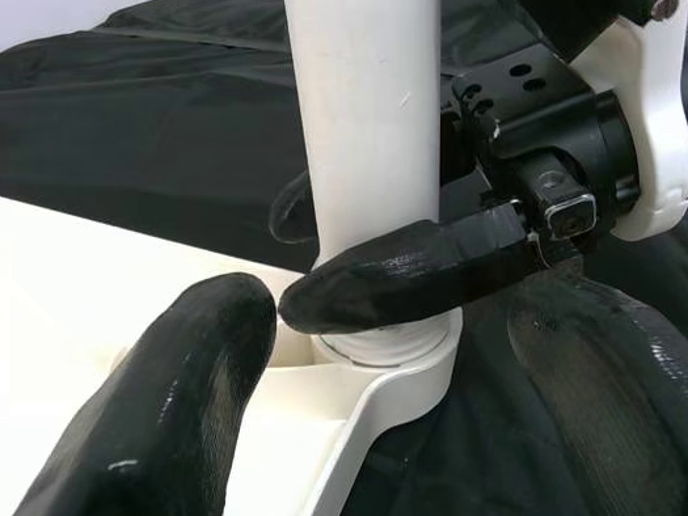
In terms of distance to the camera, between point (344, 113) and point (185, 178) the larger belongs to point (185, 178).
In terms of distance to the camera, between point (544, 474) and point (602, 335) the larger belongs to point (544, 474).
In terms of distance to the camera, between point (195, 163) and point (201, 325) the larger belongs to point (195, 163).
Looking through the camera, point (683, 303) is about 22.1 cm away.
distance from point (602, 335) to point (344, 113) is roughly 8.4 cm
